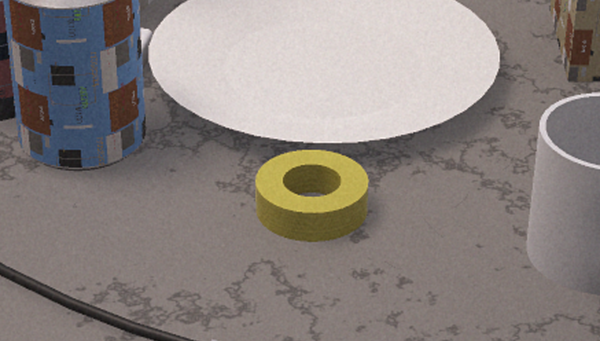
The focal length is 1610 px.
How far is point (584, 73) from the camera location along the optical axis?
3.281ft

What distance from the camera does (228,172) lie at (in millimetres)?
916

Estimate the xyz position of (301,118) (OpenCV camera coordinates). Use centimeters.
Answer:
(0.1, -3.0, 95.4)

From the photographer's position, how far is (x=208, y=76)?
98.9cm

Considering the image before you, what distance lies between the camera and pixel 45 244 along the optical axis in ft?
2.813

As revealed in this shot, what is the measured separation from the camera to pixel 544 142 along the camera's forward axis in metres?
0.806

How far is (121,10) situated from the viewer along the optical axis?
2.861 feet

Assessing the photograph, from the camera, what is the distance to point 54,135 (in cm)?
90.0

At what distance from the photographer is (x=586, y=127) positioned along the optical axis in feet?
2.795

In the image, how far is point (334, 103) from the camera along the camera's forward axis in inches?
38.27
